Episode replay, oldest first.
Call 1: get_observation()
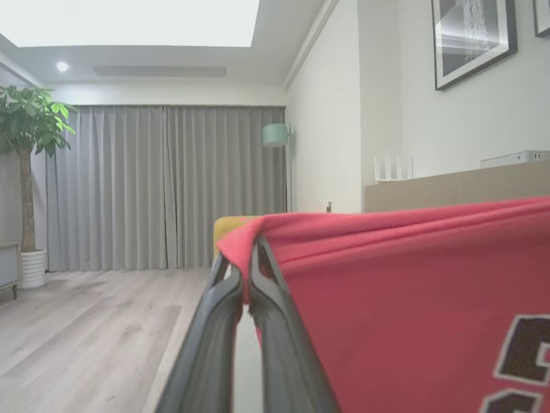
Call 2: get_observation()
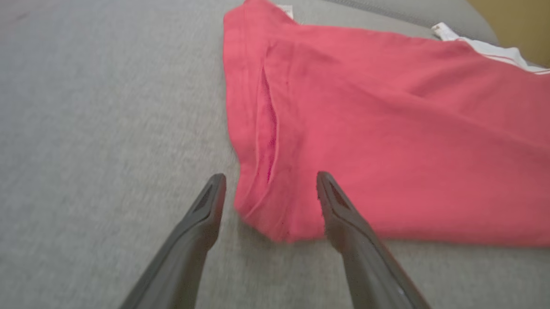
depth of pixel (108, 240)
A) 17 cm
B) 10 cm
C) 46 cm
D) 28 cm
B
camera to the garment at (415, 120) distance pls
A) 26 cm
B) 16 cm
B
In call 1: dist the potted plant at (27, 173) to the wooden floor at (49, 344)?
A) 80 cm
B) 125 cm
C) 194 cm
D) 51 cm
C
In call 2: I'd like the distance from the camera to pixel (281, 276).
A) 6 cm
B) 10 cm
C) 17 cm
B
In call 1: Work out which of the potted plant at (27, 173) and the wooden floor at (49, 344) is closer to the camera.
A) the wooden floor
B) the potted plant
A
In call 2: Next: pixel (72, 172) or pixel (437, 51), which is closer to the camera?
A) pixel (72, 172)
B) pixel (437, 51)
A
